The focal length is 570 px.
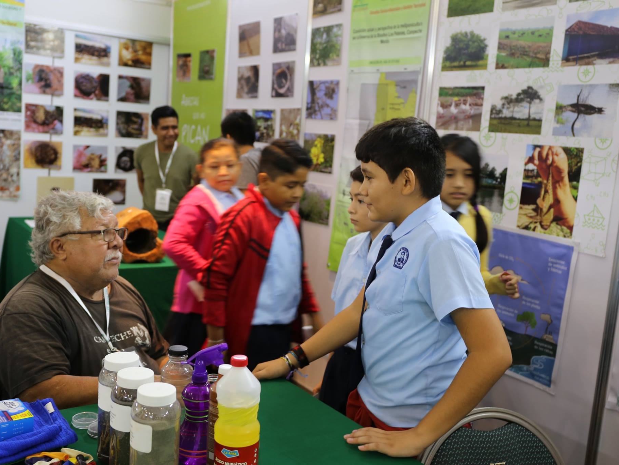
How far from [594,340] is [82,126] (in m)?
5.03

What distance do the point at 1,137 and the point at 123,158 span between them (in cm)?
118

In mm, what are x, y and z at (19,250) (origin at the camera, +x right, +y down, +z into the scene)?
(-2208, 135, 4288)

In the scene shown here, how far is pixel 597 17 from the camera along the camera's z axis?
2401 millimetres

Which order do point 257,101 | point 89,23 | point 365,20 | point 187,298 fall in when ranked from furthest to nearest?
point 89,23 > point 257,101 > point 365,20 > point 187,298

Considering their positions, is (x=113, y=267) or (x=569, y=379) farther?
(x=569, y=379)

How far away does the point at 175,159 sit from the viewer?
5.06 meters

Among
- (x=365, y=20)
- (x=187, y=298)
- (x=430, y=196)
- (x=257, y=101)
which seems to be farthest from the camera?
(x=257, y=101)

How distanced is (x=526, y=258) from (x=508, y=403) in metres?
0.73

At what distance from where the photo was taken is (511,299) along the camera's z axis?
2.72m

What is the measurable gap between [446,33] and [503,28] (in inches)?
15.0

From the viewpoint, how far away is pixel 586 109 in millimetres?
2450

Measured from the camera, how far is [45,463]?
3.78 ft

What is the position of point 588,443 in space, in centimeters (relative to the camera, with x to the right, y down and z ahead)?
(121, 91, 247)

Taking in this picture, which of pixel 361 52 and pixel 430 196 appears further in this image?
pixel 361 52

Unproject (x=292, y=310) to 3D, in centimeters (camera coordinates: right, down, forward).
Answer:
(-8, 34, 250)

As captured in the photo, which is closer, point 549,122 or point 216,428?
point 216,428

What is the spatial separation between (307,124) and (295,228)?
5.77ft

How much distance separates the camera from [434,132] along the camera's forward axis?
1441 millimetres

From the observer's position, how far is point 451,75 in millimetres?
3074

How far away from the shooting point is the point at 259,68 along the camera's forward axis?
15.3ft

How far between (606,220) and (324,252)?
201cm

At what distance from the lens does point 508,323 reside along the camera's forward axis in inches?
108
